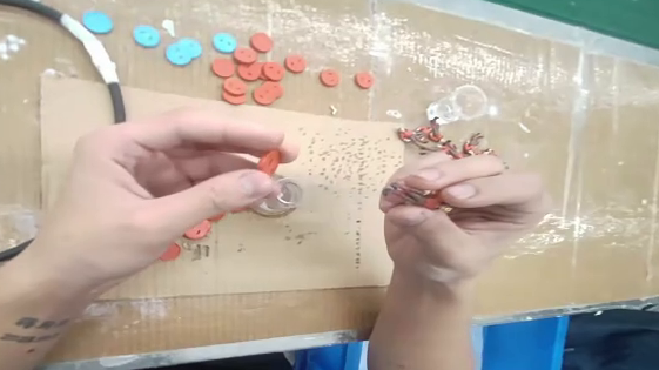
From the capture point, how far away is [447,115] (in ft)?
1.251

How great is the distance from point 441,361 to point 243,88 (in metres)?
0.317

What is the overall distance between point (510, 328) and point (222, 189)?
2.433 ft

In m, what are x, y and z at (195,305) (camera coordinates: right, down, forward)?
(-0.099, 0.118, 0.248)

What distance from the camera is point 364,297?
326 mm

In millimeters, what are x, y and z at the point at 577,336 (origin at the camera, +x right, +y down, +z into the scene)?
(532, 439, 854)

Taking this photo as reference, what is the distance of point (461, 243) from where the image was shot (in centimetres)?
19.5

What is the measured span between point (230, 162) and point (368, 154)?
0.181 meters

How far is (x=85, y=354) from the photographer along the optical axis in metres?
0.206

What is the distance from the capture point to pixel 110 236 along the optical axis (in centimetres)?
12.4

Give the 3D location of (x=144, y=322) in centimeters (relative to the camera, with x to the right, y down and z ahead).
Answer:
(-13.1, 12.9, 22.7)

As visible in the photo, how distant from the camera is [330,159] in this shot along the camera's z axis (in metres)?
0.323

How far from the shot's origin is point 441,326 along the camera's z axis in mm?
265

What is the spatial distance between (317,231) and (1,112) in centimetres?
24.2

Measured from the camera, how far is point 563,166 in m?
0.486

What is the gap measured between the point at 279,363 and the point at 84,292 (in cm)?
34.5

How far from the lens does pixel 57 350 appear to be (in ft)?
0.648

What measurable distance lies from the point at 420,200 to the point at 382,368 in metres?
0.233
